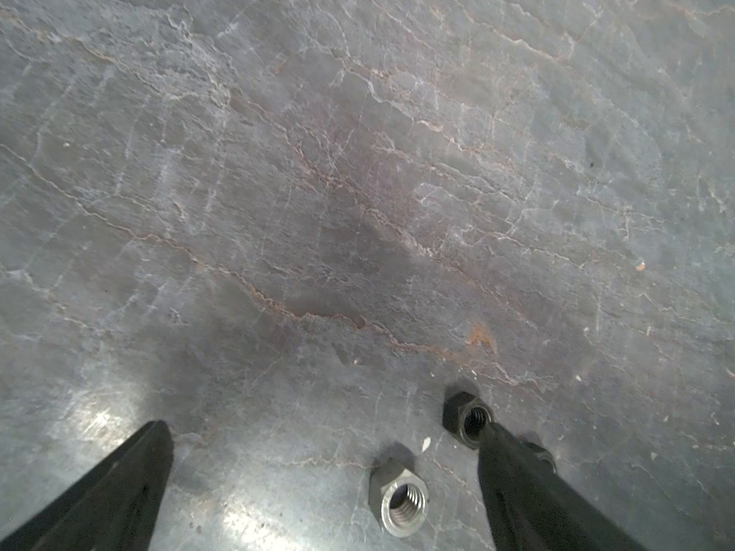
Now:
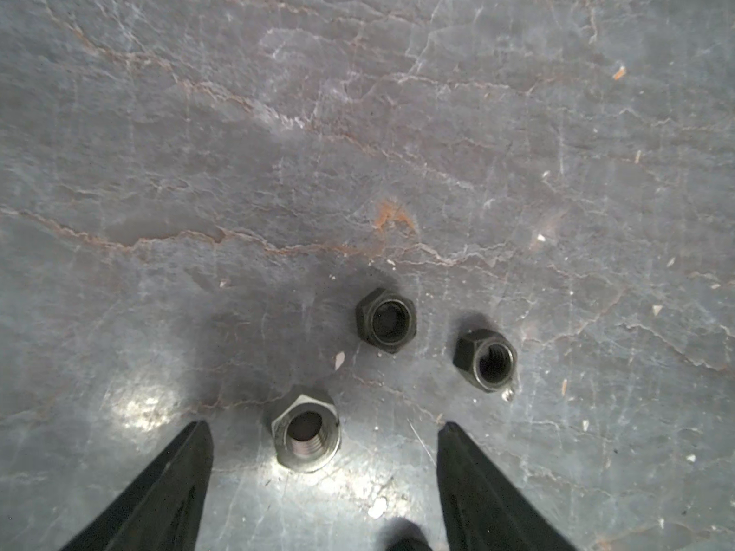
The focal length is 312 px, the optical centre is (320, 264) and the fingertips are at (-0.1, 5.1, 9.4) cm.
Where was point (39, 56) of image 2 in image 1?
[272, 165]
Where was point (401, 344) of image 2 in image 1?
[479, 443]
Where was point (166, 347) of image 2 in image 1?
[306, 403]
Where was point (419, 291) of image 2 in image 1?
[490, 401]
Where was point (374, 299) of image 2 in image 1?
[466, 402]
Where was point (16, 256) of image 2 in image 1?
[219, 305]
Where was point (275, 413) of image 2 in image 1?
[381, 480]
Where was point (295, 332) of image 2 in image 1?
[399, 413]
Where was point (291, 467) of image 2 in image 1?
[387, 531]
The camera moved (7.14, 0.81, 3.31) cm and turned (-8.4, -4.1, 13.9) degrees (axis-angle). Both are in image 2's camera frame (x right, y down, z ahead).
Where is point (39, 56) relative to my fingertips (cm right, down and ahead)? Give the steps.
Match in image 1: (272, 165)
Lens distortion: small
Without the rotation = (272, 165) rotated by (8.4, 4.1, -13.9) degrees = (263, 127)
Shift in x = 263 − 39 = 224 px
Pixels from centre = 263 − 320 = -57 px
Depth = (focal length × move right − pixels from centre × move ahead) / shift = (312 × 7.14 − (-57) × 3.31) / 224 = (2227.68 − (-188.67)) / 224 = 2416.35 / 224 = 10.8 cm
Right of the camera ≈ -9.8 cm
Down from the camera ≈ -6.7 cm
Offset = (right, down, depth) − fingertips = (-9.8, -6.7, 10.8) − (-0.1, 5.1, 9.4) = (-9.7, -11.8, 1.4) cm
Would closing now pinch that exact spot? no
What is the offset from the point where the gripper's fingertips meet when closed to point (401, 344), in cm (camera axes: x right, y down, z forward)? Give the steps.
Match in image 1: (479, 443)
Lens distortion: small
Without the rotation = (479, 443) rotated by (8.4, 4.1, -13.9) degrees = (530, 349)
Shift in x = 530 − 401 = 129 px
Pixels from centre = 530 − 320 = 210 px
Depth = (focal length × move right − pixels from centre × move ahead) / shift = (312 × 7.14 − 210 × 3.31) / 129 = (2227.68 − 695.1) / 129 = 1532.58 / 129 = 11.9 cm
Right of the camera ≈ 3.1 cm
Down from the camera ≈ 2.9 cm
Offset = (right, down, depth) − fingertips = (3.1, 2.9, 11.9) − (-0.1, 5.1, 9.4) = (3.2, -2.2, 2.5) cm
Would closing now pinch that exact spot? no
